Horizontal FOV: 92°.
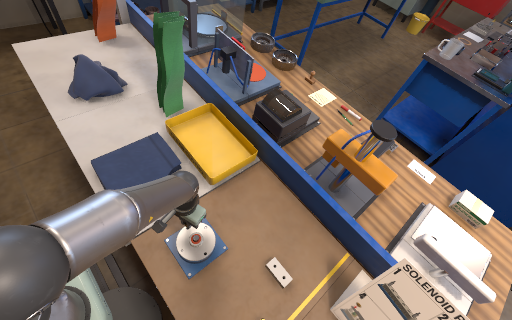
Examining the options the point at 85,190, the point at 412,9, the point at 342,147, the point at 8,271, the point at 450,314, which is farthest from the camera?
the point at 412,9

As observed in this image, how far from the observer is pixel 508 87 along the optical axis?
5.905 ft

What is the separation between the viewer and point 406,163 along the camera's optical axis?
48.59 inches

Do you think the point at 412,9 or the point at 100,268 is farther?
the point at 412,9

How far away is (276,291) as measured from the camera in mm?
791

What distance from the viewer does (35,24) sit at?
8.851 feet

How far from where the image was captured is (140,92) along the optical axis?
3.930 ft

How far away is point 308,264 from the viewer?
2.816ft

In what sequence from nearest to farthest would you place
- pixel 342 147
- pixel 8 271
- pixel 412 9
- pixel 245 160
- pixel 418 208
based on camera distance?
pixel 8 271 → pixel 342 147 → pixel 245 160 → pixel 418 208 → pixel 412 9

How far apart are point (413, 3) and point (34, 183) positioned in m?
5.857

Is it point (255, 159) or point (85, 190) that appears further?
point (85, 190)

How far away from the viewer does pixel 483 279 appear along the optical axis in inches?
37.05

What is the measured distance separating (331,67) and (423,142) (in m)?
1.481

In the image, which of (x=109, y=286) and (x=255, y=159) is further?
(x=109, y=286)

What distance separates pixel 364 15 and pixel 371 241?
4.458 meters

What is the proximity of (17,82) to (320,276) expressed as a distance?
114.39 inches

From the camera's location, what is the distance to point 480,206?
3.522 feet

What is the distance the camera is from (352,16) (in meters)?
3.928

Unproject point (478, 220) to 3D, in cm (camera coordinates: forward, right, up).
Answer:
(104.6, 94.5, -25.7)

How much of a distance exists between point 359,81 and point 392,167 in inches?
91.74

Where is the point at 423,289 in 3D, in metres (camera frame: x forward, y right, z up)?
(0.632, 0.430, -0.332)

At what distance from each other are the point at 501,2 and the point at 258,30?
3.582 m

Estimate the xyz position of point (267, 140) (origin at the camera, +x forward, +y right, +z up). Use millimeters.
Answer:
(999, 47, 79)
